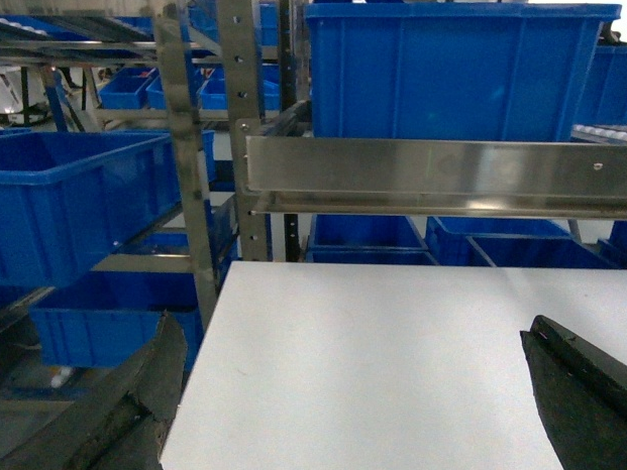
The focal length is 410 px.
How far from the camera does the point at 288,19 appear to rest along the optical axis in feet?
3.252

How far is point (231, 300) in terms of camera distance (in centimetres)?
53.4

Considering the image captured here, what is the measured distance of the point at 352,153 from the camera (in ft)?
1.692

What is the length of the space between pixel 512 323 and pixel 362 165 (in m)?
0.271

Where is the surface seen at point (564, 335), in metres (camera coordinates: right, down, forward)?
(0.056, 0.022, 0.088)

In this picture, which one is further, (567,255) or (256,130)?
(567,255)

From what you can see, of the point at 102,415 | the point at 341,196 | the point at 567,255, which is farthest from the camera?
the point at 567,255

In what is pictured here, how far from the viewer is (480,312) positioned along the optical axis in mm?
510

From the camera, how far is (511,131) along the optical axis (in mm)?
515

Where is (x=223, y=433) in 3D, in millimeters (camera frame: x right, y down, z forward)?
(-81, 180, 362)

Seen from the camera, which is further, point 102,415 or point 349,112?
point 349,112

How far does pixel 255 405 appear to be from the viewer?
1.270 feet

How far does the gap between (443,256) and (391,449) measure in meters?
1.092

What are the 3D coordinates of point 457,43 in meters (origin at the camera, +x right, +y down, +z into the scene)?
(0.170, -0.225, 0.475)

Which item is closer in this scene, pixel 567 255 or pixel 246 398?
pixel 246 398

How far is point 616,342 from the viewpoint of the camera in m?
0.462

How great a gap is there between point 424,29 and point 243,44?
0.256 metres

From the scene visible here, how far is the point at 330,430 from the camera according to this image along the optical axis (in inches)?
14.35

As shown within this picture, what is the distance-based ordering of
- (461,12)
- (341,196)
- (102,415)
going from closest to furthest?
1. (102,415)
2. (461,12)
3. (341,196)

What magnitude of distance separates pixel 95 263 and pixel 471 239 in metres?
1.035

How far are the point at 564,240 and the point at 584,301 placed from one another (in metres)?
0.864

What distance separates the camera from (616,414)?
6.9cm

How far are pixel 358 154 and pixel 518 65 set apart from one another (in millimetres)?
217
